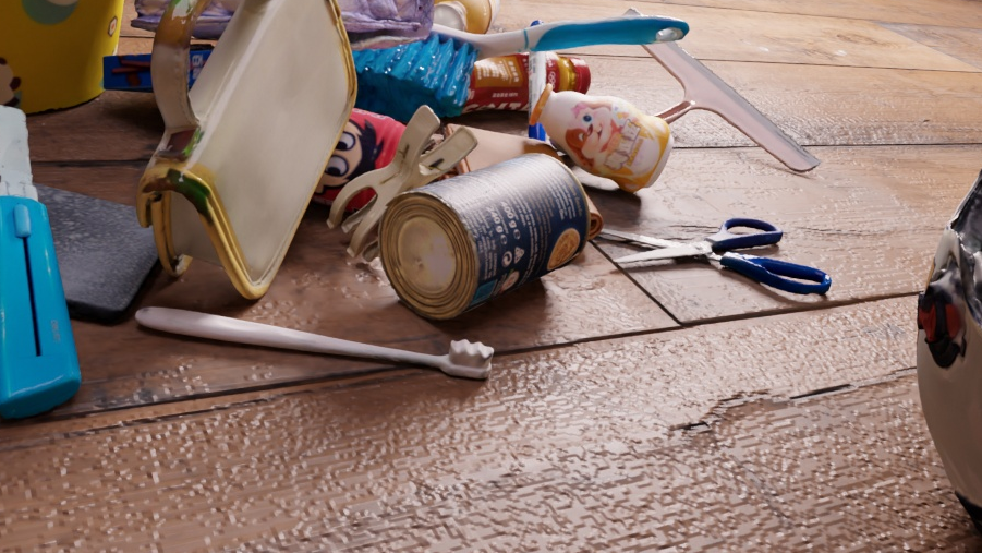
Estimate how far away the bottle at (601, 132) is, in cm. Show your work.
Edge pixels: (536, 102), (665, 165)
Actual span across the view: about 11.1 cm
Apparent span = sqrt((665 - 536)^2 + (165 - 102)^2) = 144 px
Focal length: about 1000 px
Distance = focal length * actual span / apparent span = 1000 * 11.1 / 144 = 77.1 cm
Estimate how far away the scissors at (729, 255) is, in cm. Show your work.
Edge pixels: (598, 236), (829, 276)
Actual span across the view: about 16.5 cm
Apparent span = sqrt((829 - 598)^2 + (276 - 236)^2) = 234 px
Distance = focal length * actual span / apparent span = 1000 * 16.5 / 234 = 70.5 cm
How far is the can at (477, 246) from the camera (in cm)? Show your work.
Edge pixels: (386, 275), (581, 184)
Actual span across the view: about 12.6 cm
Apparent span = sqrt((581 - 386)^2 + (275 - 184)^2) = 215 px
Distance = focal length * actual span / apparent span = 1000 * 12.6 / 215 = 58.6 cm
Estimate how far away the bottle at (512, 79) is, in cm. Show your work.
Edge pixels: (469, 84), (591, 79)
Actual span across the view: about 10.8 cm
Apparent span = sqrt((591 - 469)^2 + (84 - 79)^2) = 122 px
Distance = focal length * actual span / apparent span = 1000 * 10.8 / 122 = 88.5 cm
